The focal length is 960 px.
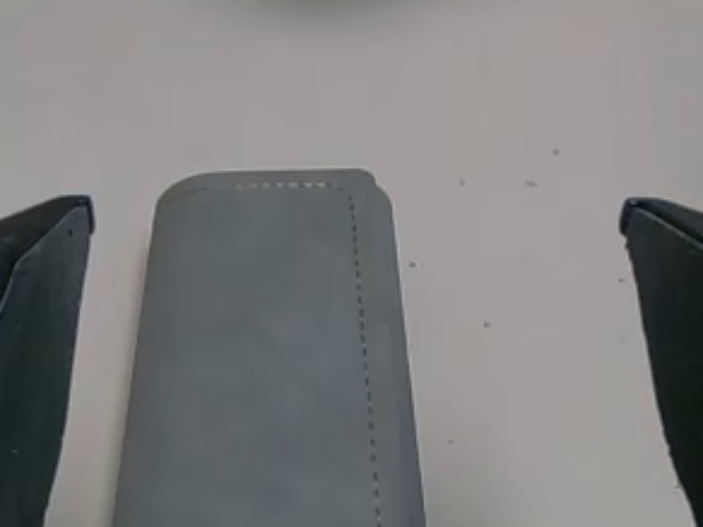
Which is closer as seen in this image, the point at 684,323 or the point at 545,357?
the point at 684,323

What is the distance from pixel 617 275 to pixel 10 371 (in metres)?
0.18

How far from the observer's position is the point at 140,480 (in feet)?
0.57

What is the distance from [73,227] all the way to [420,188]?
15.8cm

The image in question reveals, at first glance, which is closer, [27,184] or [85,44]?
[27,184]

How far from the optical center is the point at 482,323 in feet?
0.76

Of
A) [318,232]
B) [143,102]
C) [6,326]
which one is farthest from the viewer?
[143,102]

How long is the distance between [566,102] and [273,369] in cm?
14.2

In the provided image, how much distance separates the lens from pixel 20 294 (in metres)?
0.09

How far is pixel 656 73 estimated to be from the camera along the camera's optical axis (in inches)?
11.58

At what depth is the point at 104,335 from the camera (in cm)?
22.7

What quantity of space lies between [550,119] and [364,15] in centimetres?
7.7

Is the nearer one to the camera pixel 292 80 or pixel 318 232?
pixel 318 232

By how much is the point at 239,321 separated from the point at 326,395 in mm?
25

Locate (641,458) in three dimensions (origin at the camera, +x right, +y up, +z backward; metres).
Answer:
(0.060, -0.040, -0.206)

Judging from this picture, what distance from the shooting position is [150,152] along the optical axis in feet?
0.89

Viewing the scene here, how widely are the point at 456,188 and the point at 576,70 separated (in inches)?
2.64

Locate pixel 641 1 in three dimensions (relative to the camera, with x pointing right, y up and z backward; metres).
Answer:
(0.099, 0.090, -0.321)

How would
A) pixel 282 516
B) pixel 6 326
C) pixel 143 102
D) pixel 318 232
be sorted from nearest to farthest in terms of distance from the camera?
pixel 6 326
pixel 282 516
pixel 318 232
pixel 143 102

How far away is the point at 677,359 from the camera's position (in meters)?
0.11

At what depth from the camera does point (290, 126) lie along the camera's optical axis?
0.28 metres

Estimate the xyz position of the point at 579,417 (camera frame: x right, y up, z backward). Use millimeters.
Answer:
(49, -33, -213)

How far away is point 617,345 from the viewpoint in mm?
226
